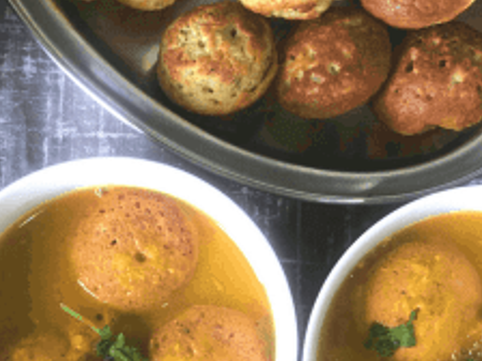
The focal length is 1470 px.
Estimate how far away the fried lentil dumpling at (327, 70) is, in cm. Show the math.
Edge pixels: (280, 66), (390, 66)
Actual span ≈ 3.9 cm
Apparent span = 390 − 280 = 110 px
Distance from the camera = focal length × actual span / apparent span = 1470 × 3.9 / 110 = 52.1 cm
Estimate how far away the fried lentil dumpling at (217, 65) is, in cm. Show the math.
Edge pixels: (158, 58), (278, 58)
Actual span ≈ 4.2 cm
Apparent span = 278 − 158 = 120 px
Distance from the camera = focal length × actual span / apparent span = 1470 × 4.2 / 120 = 51.5 cm
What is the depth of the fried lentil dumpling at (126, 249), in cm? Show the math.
Edge pixels: (69, 250), (199, 249)
Actual span ≈ 4.5 cm
Apparent span = √((199 − 69)² + (250 − 249)²) = 130 px
Distance from the camera = focal length × actual span / apparent span = 1470 × 4.5 / 130 = 50.9 cm
